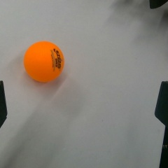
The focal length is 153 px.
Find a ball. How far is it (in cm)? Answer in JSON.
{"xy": [43, 61], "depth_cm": 13.6}
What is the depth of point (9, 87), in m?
0.153
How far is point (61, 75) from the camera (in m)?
0.174
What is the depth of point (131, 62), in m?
0.210
